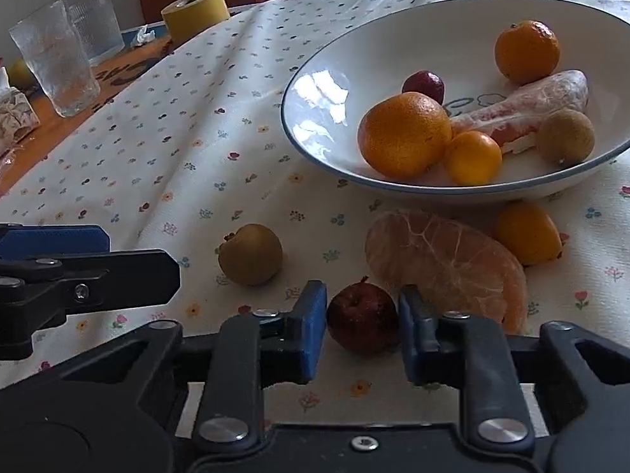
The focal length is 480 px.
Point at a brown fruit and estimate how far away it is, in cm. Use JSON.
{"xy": [250, 254], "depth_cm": 19.5}
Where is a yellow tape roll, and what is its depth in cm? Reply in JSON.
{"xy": [196, 11], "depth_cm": 51.2}
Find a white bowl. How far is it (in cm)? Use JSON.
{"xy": [325, 95], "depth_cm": 27.3}
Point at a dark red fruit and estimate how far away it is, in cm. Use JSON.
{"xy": [364, 319], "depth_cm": 13.2}
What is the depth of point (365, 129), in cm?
22.0
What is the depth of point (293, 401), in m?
0.156
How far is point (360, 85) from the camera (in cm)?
29.4
